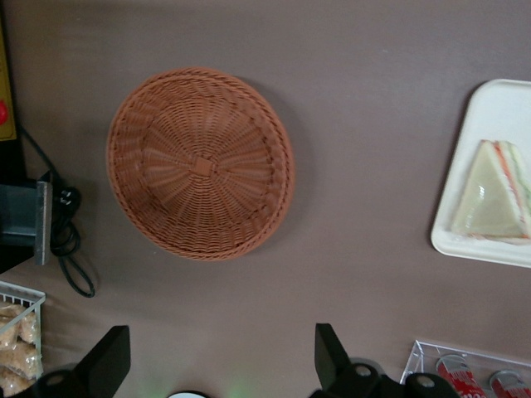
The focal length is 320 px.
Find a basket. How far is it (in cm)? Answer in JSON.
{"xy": [202, 172], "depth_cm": 52.0}
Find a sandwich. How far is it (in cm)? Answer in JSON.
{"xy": [493, 211], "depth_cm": 48.1}
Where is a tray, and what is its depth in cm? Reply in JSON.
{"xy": [499, 112], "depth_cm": 44.6}
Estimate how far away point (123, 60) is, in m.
0.50
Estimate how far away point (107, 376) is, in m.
0.12
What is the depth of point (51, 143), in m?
0.56
